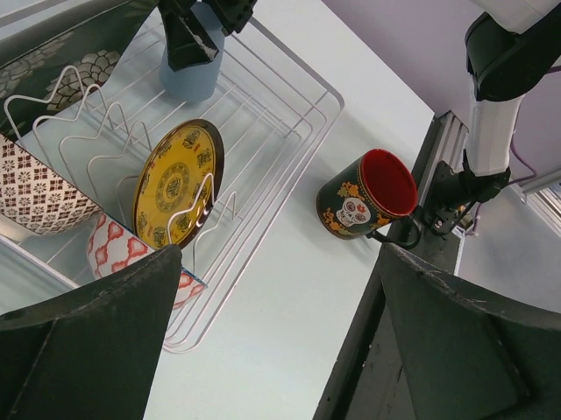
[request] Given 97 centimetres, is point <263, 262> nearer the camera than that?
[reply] Yep.
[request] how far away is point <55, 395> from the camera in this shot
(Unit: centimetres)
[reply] About 7.0 centimetres.
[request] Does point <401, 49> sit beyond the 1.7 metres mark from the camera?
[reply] Nope.
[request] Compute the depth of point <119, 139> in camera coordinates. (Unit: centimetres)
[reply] About 42.6 centimetres.
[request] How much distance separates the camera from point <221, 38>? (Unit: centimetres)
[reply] About 40.7 centimetres.
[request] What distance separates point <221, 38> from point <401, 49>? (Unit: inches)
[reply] About 24.1 inches.
